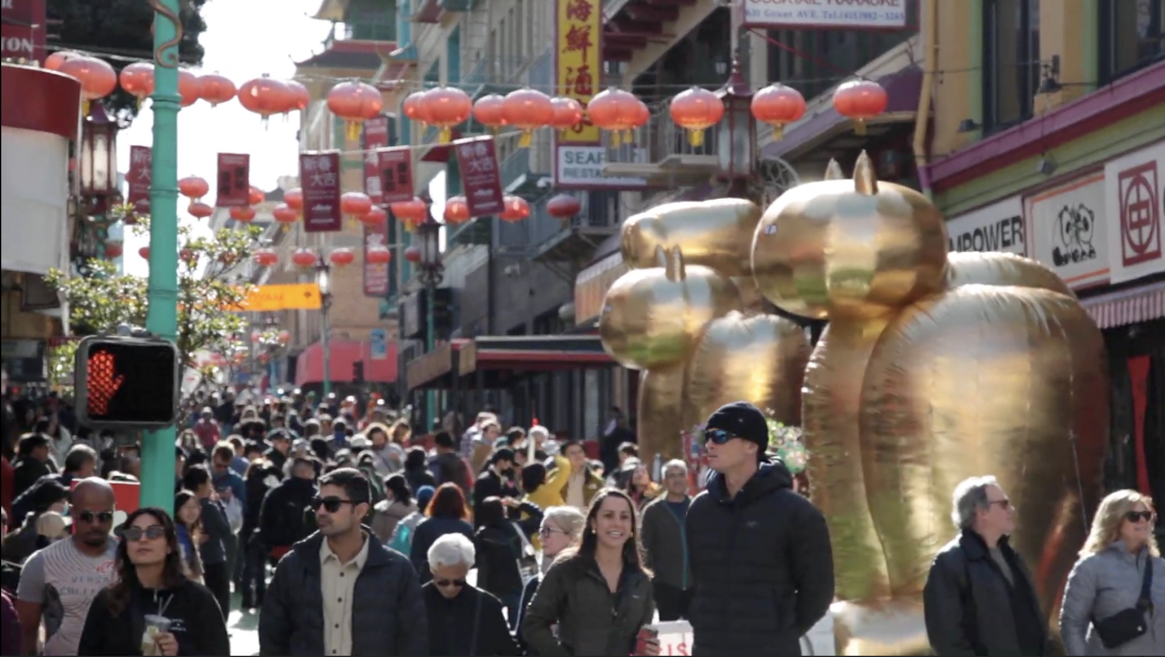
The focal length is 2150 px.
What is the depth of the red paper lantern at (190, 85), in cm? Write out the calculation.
Opposite edges: (184, 69), (187, 106)
Actual size ~ 35.1 cm
Size in pixels = sqrt((187 - 184)**2 + (106 - 69)**2) = 37 px
Depth = focal length * actual size / size in pixels = 2150 * 35.1 / 37 = 2039.6 cm
